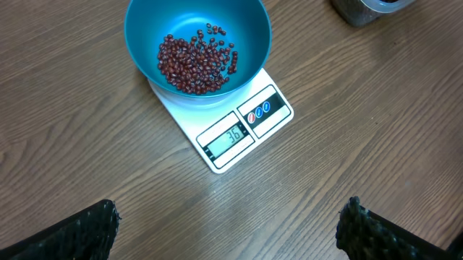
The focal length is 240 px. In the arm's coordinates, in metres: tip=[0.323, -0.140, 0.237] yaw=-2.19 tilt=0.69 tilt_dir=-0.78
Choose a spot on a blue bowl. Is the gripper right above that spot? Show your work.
Blue bowl: pixel (158, 18)
Spot straight below the gripper: (208, 192)
Gap right in the picture ≈ -0.077 m
Gap up in the picture ≈ 0.222 m
Picture right, in the arm's axes = (cos(yaw), sin(yaw)) = (cos(-2.19), sin(-2.19)) = (-0.580, -0.814)
Picture up, in the arm's axes = (-sin(yaw), cos(yaw)) = (0.814, -0.580)
Move = gap right * picture right + gap up * picture up = -0.077 * (-0.580, -0.814) + 0.222 * (0.814, -0.580) = (0.225, -0.066) m
New position = tip + move = (0.323, -0.140) + (0.225, -0.066) = (0.548, -0.206) m
Distance to move = sqrt(0.225^2 + (-0.066)^2) = 0.234 m
Lined up (within 0.02 m)? 0.234 >= 0.02, so no
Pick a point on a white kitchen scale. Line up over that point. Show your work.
White kitchen scale: pixel (227, 123)
Spot straight below the gripper: (208, 192)
Gap right in the picture ≈ 0.021 m
Gap up in the picture ≈ 0.096 m
Picture right, in the arm's axes = (cos(yaw), sin(yaw)) = (cos(-2.19), sin(-2.19)) = (-0.580, -0.814)
Picture up, in the arm's axes = (-sin(yaw), cos(yaw)) = (0.814, -0.580)
Move = gap right * picture right + gap up * picture up = 0.021 * (-0.580, -0.814) + 0.096 * (0.814, -0.580) = (0.066, -0.073) m
New position = tip + move = (0.323, -0.140) + (0.066, -0.073) = (0.389, -0.213) m
Distance to move = sqrt(0.066^2 + (-0.073)^2) = 0.098 m
Already lined up (within 0.02 m)? 0.098 >= 0.02, so no
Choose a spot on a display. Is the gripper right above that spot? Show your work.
Display: pixel (234, 136)
Spot straight below the gripper: (208, 192)
Gap right in the picture ≈ 0.031 m
Gap up in the picture ≈ 0.079 m
Picture right, in the arm's axes = (cos(yaw), sin(yaw)) = (cos(-2.19), sin(-2.19)) = (-0.580, -0.814)
Picture up, in the arm's axes = (-sin(yaw), cos(yaw)) = (0.814, -0.580)
Move = gap right * picture right + gap up * picture up = 0.031 * (-0.580, -0.814) + 0.079 * (0.814, -0.580) = (0.046, -0.071) m
New position = tip + move = (0.323, -0.140) + (0.046, -0.071) = (0.369, -0.211) m
Distance to move = sqrt(0.046^2 + (-0.071)^2) = 0.085 m
Lined up (within 0.02 m)? 0.085 >= 0.02, so no
